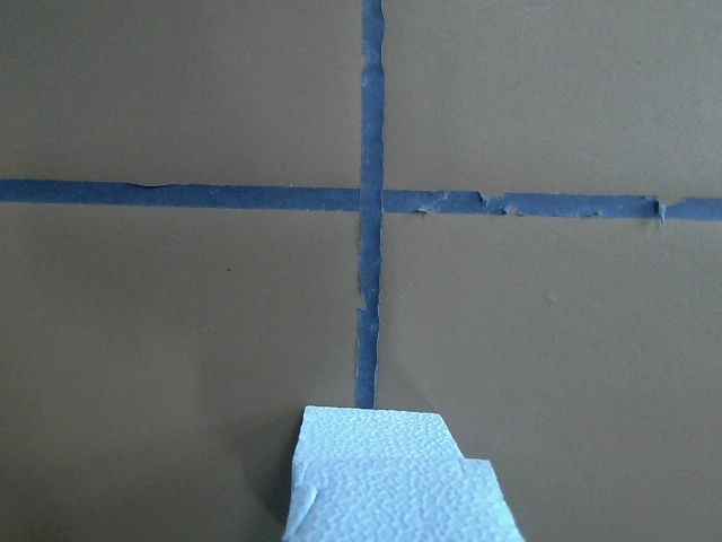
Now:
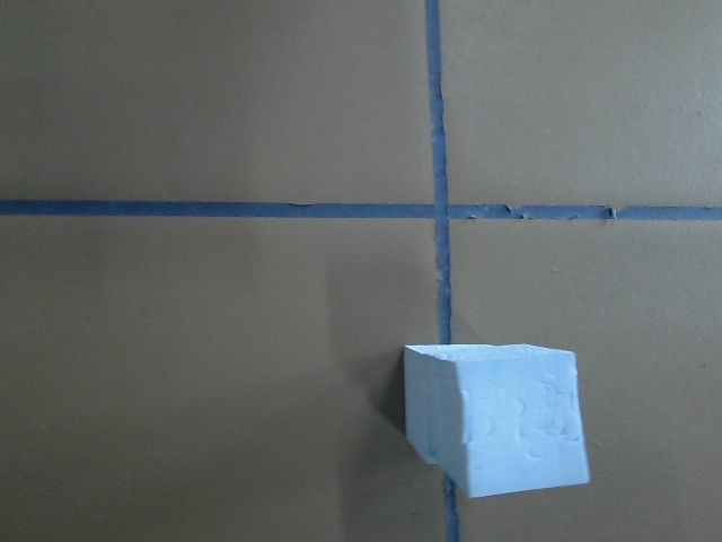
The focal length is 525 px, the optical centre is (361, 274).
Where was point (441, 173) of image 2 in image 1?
[374, 138]
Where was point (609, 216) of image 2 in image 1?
[653, 213]
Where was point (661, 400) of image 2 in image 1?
[711, 508]
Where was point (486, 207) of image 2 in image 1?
[446, 195]
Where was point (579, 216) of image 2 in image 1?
[601, 213]
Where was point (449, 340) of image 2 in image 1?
[371, 402]
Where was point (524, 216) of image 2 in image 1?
[507, 210]
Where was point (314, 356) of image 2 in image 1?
[164, 415]
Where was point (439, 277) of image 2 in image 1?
[361, 304]
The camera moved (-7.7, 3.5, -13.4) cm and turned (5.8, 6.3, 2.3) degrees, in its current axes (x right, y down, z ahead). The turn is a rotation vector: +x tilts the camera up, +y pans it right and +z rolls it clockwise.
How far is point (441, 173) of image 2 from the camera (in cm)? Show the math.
Match in image 1: (374, 138)
Lens distortion: small
Without the rotation = (374, 138) rotated by (-5.8, -6.3, -2.3) degrees = (312, 194)
Disparity in x = 312 − 441 = -129 px
Pixels from centre = 312 − 361 = -49 px
Depth = (focal length × move right − pixels from centre × move ahead) ÷ disparity = (525 × (-7.7) − (-49) × (-13.4)) ÷ (-129) = (-4042.5 − 656.6) ÷ (-129) = -4699.1 ÷ (-129) = 36.4 cm
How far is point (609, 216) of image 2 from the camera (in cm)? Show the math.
Match in image 1: (653, 213)
Lens distortion: small
Without the rotation = (653, 213) rotated by (-5.8, -6.3, -2.3) degrees = (578, 258)
Disparity in y = 258 − 216 = 42 px
Pixels from centre = 258 − 274 = -16 px
Depth = (focal length × move down − pixels from centre × move ahead) ÷ disparity = (525 × 3.5 − (-16) × (-13.4)) ÷ 42 = (1837.5 − 214.4) ÷ 42 = 1623.1 ÷ 42 = 38.6 cm
